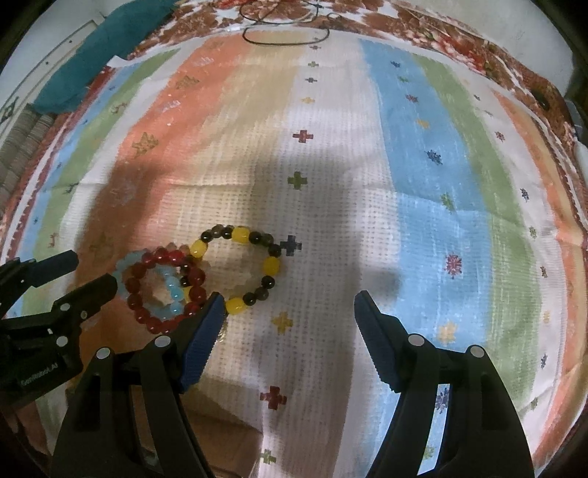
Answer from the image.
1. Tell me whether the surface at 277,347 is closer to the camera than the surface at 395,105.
Yes
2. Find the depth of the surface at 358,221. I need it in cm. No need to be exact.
17
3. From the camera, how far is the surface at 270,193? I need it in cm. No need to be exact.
18
